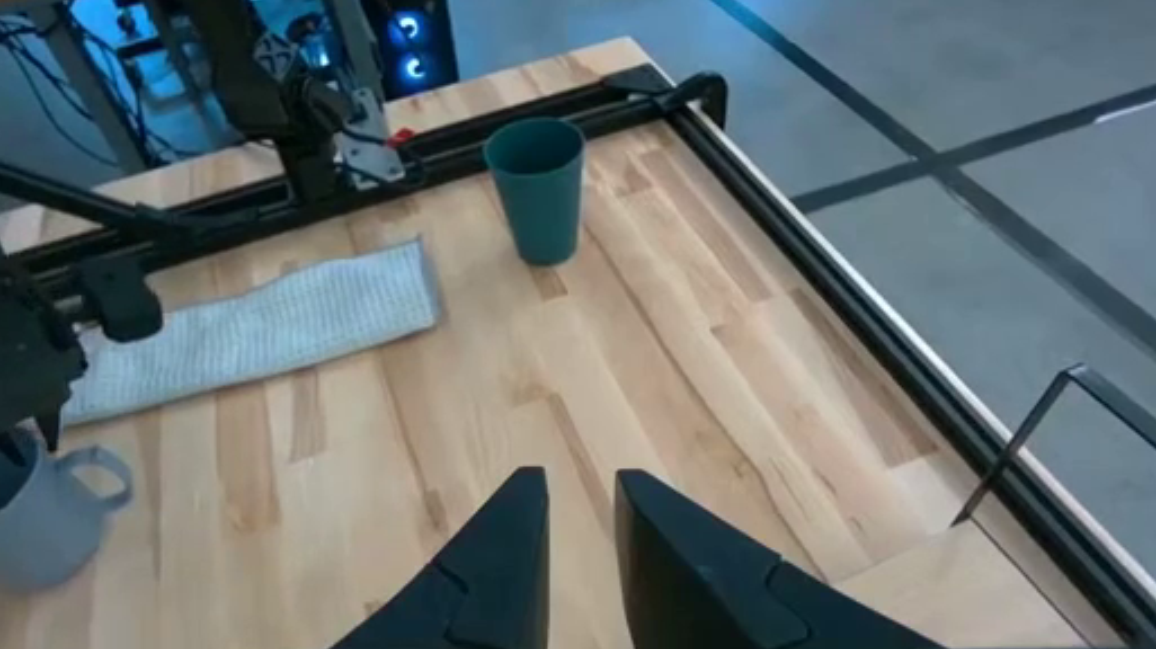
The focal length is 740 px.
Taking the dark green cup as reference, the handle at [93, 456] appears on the left side in the photo.
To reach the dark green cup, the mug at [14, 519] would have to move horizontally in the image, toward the right.
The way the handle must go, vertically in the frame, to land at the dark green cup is up.
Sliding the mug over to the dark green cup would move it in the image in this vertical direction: up.
